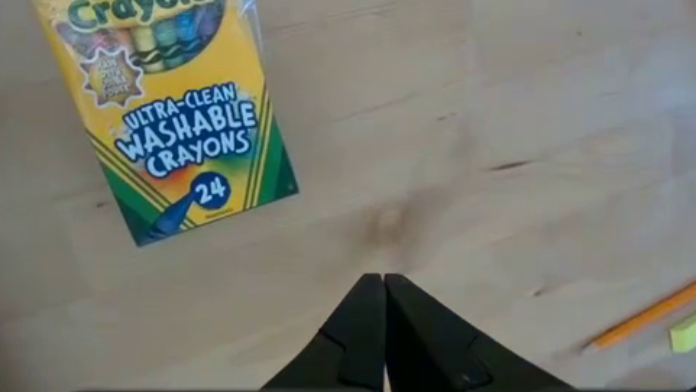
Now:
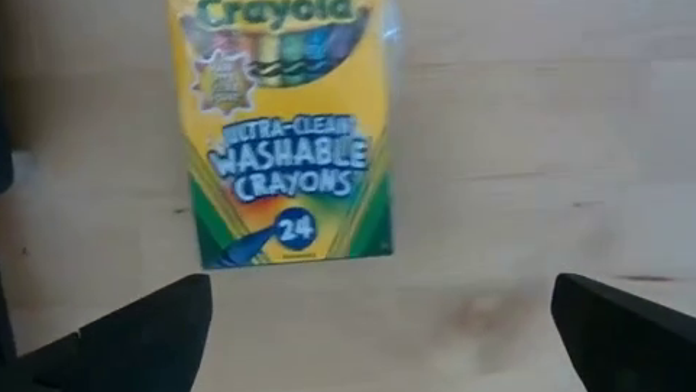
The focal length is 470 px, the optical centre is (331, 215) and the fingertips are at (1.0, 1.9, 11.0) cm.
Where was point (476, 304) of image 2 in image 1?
[381, 220]
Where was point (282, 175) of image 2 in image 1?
[187, 147]
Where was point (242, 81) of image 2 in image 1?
[128, 72]
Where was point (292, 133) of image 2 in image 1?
[186, 108]
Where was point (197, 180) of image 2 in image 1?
[111, 168]
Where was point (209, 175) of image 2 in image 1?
[120, 162]
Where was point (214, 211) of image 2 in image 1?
[135, 192]
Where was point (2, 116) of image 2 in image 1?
out of view
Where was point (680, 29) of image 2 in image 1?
out of view
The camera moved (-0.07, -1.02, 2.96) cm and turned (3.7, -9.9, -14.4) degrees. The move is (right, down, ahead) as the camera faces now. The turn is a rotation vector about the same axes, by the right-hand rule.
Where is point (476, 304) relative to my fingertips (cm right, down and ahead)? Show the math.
Same point in image 1: (381, 220)
Lens distortion: small
Without the rotation = (381, 220) rotated by (-3.7, 9.9, 14.4) degrees = (458, 274)
Shift in y = 274 - 304 = -30 px
Pixels from centre = 274 - 215 = 59 px
Depth = (focal length × move down - pixels from centre × move ahead) / shift = (470 × (-1.02) - 59 × 2.96) / (-30) = (-479.4 - 174.64) / (-30) = -654.04 / (-30) = 21.8 cm
Right of the camera = (x - centre x) × depth / focal length = (476 - 331) × 21.8 / 470 = 6.7 cm
Down from the camera = (y - centre y) × depth / focal length = (304 - 215) × 21.8 / 470 = 4.1 cm
Offset = (right, down, depth) - fingertips = (6.7, 4.1, 21.8) - (1.0, 1.9, 11.0) = (5.7, 2.2, 10.8) cm
Would the fingertips close on that exact spot? no
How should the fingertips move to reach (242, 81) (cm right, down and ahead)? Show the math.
Same point in image 1: (128, 72)
Lens distortion: small
Without the rotation = (128, 72) rotated by (-3.7, 9.9, 14.4) degrees = (255, 78)
Shift in x = 255 - 242 = 13 px
Pixels from centre = 255 - 331 = -76 px
Depth = (focal length × move right - pixels from centre × move ahead) / shift = (470 × (-0.07) - (-76) × 2.96) / 13 = (-32.9 - (-224.96)) / 13 = 192.06 / 13 = 14.8 cm
Right of the camera = (x - centre x) × depth / focal length = (242 - 331) × 14.8 / 470 = -2.8 cm
Down from the camera = (y - centre y) × depth / focal length = (81 - 215) × 14.8 / 470 = -4.2 cm
Offset = (right, down, depth) - fingertips = (-2.8, -4.2, 14.8) - (1.0, 1.9, 11.0) = (-3.8, -6.1, 3.8) cm
Would the fingertips close on that exact spot? no
